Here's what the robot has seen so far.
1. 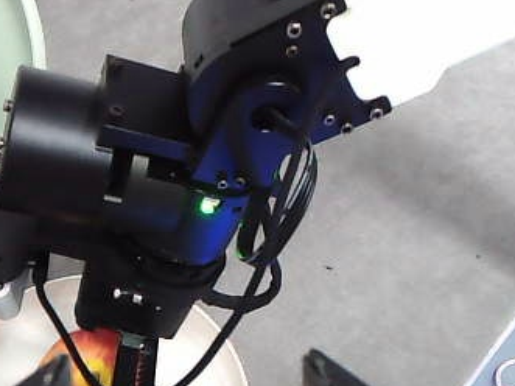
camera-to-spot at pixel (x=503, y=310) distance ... 554 mm
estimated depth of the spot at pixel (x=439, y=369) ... 512 mm
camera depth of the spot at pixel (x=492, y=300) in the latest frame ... 559 mm
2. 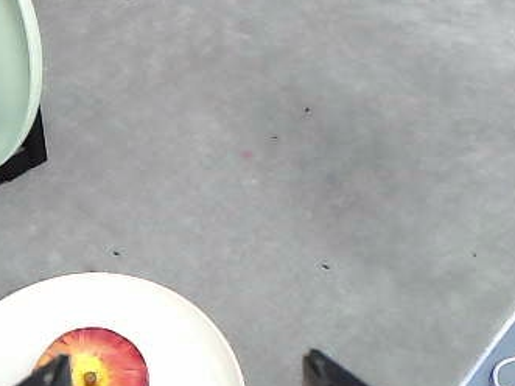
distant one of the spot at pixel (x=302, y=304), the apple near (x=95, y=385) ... the spot at pixel (x=302, y=304)
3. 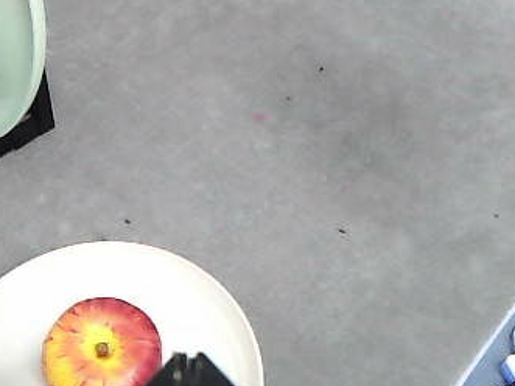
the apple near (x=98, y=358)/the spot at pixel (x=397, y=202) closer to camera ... the apple near (x=98, y=358)
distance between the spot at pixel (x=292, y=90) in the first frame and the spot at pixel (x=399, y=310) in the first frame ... 320 mm
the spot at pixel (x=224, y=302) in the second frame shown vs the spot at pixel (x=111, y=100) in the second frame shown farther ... the spot at pixel (x=111, y=100) in the second frame shown
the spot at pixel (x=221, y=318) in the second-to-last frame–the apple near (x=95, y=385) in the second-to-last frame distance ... 121 mm
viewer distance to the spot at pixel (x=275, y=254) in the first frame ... 326 mm
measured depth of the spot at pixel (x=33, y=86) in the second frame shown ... 490 mm
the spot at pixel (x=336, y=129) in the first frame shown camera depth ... 293 mm
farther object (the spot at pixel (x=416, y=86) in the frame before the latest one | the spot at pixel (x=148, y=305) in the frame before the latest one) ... the spot at pixel (x=416, y=86) in the frame before the latest one
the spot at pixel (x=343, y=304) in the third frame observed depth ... 509 mm
